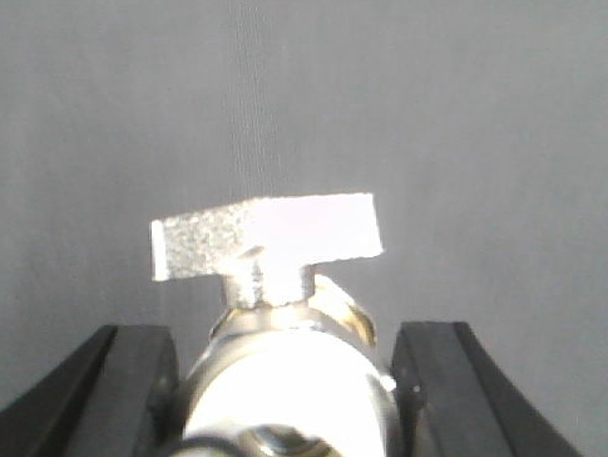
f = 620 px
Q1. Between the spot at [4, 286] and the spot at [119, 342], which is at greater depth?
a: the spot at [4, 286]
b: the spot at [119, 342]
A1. a: the spot at [4, 286]

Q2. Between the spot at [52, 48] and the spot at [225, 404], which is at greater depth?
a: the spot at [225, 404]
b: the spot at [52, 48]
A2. b: the spot at [52, 48]

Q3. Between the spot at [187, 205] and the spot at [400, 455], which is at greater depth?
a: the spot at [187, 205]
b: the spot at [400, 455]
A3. a: the spot at [187, 205]

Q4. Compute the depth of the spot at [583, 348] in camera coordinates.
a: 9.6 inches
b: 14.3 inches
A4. b: 14.3 inches

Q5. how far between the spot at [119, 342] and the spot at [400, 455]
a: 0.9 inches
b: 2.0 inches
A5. b: 2.0 inches

